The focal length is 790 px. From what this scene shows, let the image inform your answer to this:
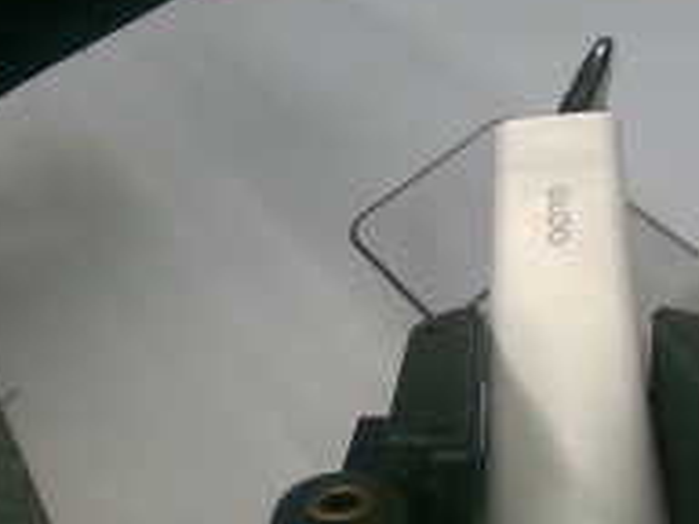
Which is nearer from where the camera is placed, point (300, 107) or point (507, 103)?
point (507, 103)

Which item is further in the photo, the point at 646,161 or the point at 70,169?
the point at 70,169

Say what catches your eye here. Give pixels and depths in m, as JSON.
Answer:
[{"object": "white glue stick", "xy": [580, 434], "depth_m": 0.074}]

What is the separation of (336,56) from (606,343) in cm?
38.8

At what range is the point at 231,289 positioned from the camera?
369 mm

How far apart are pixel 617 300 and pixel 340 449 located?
0.232m

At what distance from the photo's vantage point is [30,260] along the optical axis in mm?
420

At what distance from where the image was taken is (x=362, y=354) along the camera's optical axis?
0.326 m

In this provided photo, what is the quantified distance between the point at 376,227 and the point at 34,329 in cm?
22.3

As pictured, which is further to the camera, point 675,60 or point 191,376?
point 675,60

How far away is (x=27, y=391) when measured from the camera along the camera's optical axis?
37.1 centimetres

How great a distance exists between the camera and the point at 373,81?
0.427 meters

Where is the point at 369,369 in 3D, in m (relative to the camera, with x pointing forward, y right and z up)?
(0.321, 0.009, -0.044)

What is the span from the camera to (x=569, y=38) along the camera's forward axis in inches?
15.89

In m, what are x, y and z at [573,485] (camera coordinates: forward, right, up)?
(0.071, 0.021, -0.021)

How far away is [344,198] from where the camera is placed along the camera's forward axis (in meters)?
0.383

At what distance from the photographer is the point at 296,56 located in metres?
0.458

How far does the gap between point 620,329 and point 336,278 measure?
0.902ft
